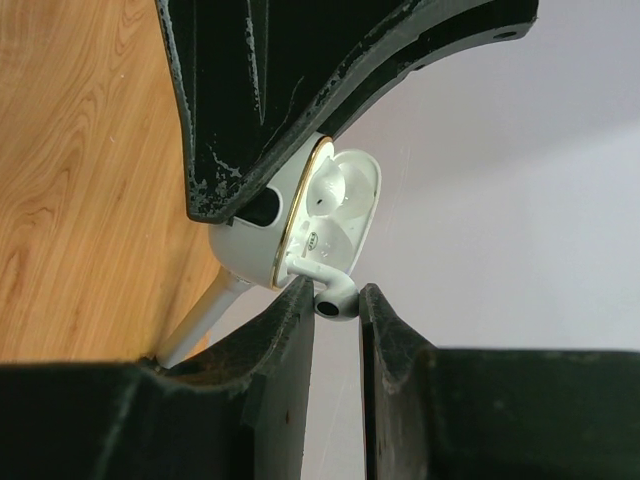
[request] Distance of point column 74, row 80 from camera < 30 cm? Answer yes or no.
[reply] no
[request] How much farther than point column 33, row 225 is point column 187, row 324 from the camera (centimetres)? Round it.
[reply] 14 cm
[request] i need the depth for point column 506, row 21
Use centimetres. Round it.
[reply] 13 cm
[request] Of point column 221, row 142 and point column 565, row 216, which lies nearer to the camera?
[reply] point column 221, row 142
